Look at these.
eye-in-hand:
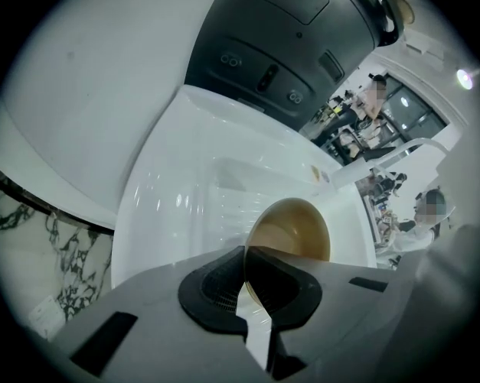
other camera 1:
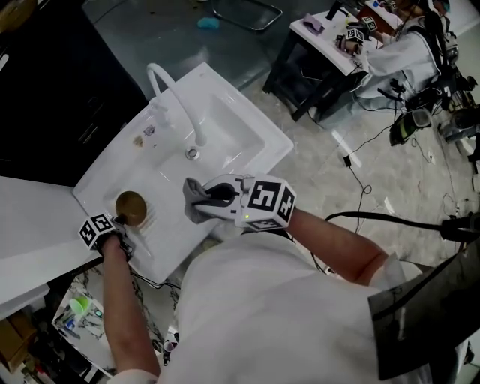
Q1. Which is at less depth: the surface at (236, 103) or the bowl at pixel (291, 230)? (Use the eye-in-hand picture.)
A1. the bowl at pixel (291, 230)

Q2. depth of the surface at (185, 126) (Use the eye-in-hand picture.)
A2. ~4.8 inches

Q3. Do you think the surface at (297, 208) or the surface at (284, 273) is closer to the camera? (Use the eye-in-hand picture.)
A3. the surface at (284, 273)

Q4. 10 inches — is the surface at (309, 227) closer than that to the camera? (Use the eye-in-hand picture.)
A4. yes

